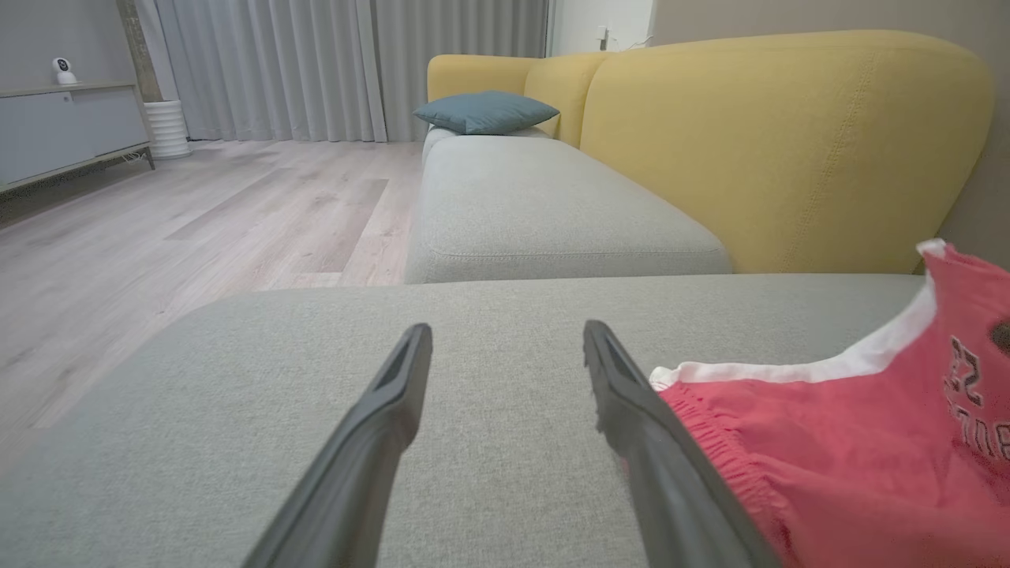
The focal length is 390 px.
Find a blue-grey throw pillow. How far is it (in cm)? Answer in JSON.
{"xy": [484, 110], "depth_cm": 156.6}
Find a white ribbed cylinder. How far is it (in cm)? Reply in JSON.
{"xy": [166, 127], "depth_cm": 248.7}
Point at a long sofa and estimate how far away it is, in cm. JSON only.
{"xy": [788, 142], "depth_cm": 59.3}
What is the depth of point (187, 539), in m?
0.18
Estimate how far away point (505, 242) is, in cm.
60.9
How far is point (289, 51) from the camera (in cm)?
302.3
